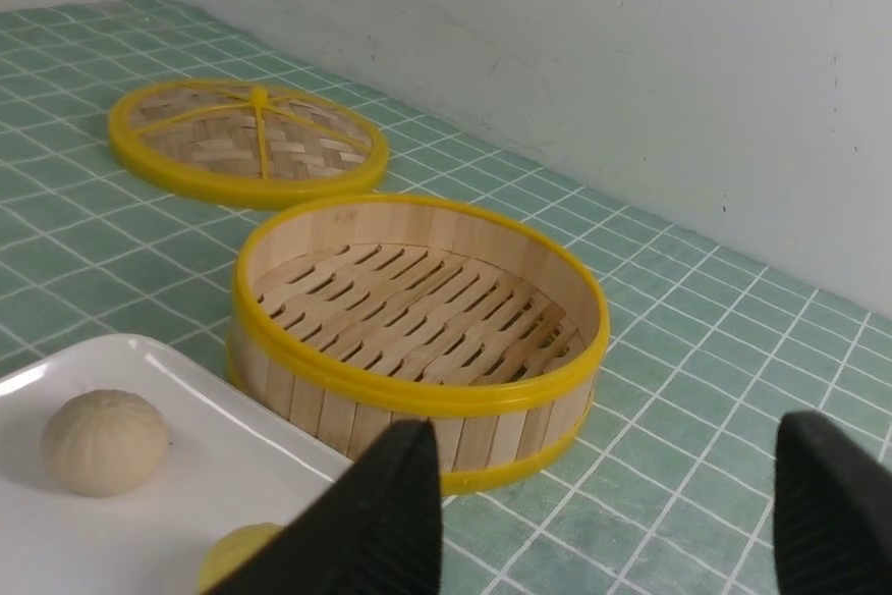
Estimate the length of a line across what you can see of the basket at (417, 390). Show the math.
Real span ≈ 22.0 cm
Edge pixels: (235, 266), (593, 399)
Span in pixels = √((593 - 235)² + (399 - 266)²) = 382 px
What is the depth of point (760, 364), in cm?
69.8
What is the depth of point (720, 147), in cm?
84.1
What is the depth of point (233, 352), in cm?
51.8
